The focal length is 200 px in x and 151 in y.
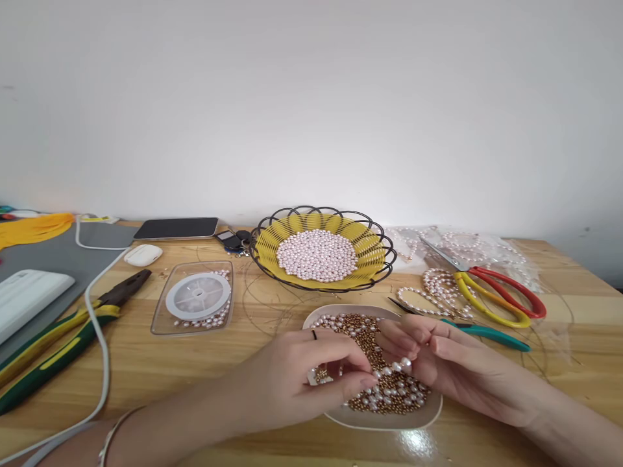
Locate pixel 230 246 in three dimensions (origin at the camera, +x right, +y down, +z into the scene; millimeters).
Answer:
(-142, 30, 339)

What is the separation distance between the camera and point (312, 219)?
0.382 metres

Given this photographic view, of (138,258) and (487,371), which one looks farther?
(138,258)

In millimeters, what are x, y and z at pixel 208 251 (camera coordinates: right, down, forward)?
(-185, 44, 341)

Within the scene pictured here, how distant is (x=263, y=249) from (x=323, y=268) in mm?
99

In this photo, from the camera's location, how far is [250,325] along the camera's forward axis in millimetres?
249

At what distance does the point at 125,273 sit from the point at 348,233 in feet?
1.248

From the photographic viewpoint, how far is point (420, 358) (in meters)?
0.206

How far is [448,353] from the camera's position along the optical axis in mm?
165

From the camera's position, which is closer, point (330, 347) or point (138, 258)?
point (330, 347)

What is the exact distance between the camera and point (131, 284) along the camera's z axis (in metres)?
0.255

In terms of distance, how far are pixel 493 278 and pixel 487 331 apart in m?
0.128

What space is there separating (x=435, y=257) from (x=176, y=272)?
0.424m

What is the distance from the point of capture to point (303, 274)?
299mm

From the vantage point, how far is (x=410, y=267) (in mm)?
364

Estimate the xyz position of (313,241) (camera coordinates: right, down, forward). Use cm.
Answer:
(0.1, 2.0, 36.1)

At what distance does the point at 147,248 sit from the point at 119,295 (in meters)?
0.104

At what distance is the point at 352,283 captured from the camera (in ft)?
0.877

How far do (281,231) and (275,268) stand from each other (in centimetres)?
9.9

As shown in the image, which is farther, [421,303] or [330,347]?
[421,303]

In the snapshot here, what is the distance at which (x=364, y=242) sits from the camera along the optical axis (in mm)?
361
